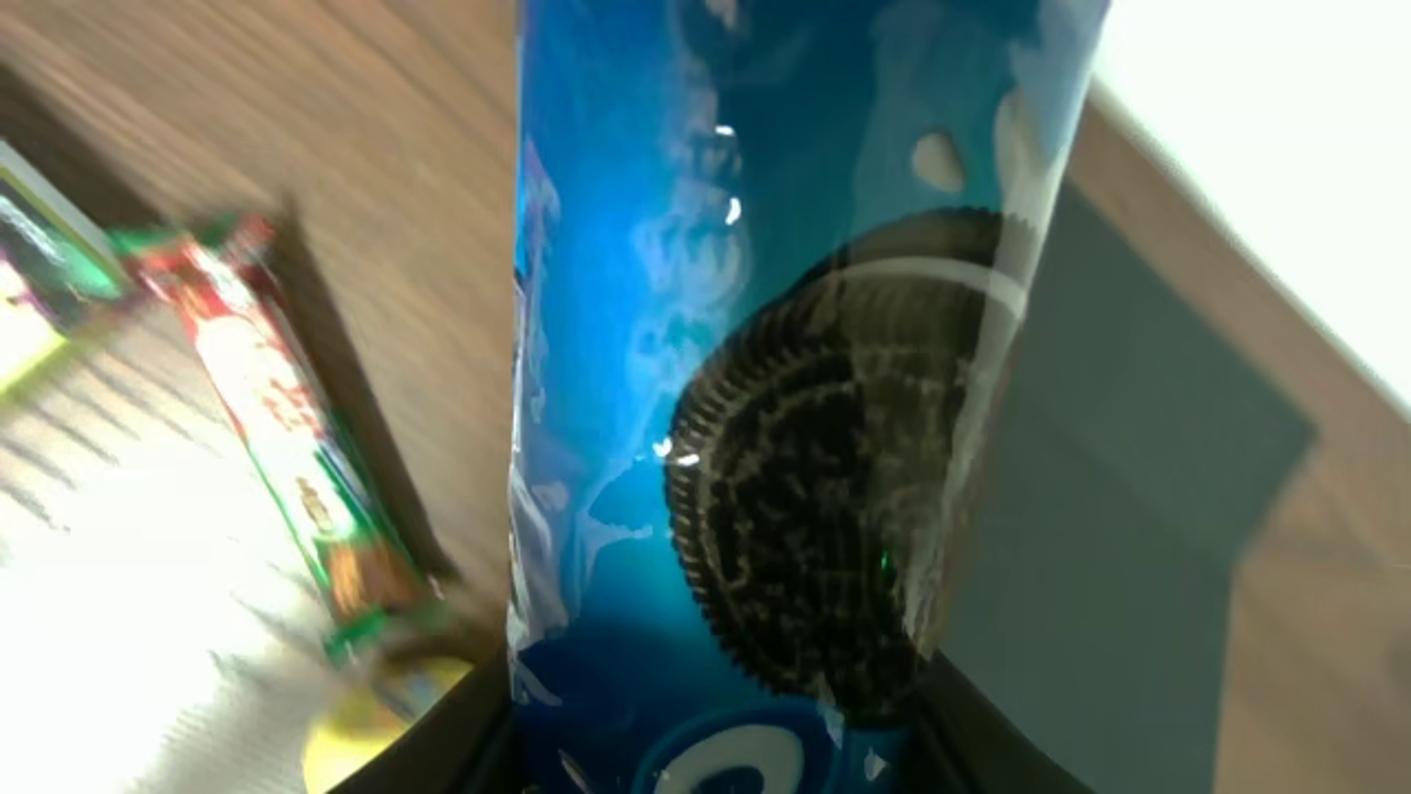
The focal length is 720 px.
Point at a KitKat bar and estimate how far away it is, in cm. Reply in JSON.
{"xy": [203, 272], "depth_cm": 20.3}
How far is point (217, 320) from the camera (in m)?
0.20
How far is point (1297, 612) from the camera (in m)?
0.34
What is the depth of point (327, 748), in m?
0.20
